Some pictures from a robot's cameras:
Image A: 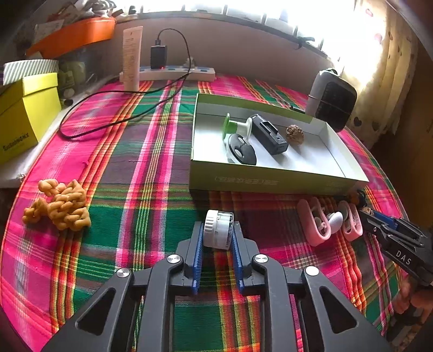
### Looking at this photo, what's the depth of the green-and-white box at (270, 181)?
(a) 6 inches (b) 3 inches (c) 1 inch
a

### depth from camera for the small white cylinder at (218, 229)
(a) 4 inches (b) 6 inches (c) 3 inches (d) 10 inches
a

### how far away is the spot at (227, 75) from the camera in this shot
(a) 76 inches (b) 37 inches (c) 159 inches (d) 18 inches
d

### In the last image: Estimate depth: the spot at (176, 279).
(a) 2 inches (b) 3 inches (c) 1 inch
b

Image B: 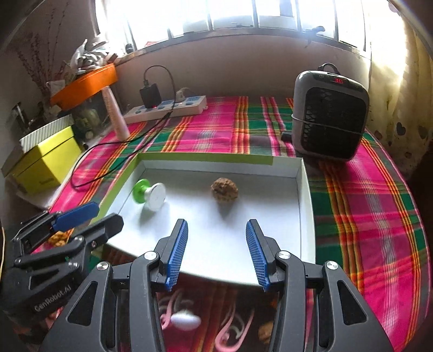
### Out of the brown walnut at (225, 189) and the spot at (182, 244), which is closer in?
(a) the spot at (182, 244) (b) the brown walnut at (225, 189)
a

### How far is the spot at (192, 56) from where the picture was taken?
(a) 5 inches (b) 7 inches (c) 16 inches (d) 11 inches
c

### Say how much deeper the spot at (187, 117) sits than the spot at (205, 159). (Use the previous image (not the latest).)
2 inches.

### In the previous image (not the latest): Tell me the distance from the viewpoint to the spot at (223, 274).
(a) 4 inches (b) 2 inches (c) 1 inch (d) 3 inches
a

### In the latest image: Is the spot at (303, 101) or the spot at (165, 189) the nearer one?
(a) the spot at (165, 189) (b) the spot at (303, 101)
b

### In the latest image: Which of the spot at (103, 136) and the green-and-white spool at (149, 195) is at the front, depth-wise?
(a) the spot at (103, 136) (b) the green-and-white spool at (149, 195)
b

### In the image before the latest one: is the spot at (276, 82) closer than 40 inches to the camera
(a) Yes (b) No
a

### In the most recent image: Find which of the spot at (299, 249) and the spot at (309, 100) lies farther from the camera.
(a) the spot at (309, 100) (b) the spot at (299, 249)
a

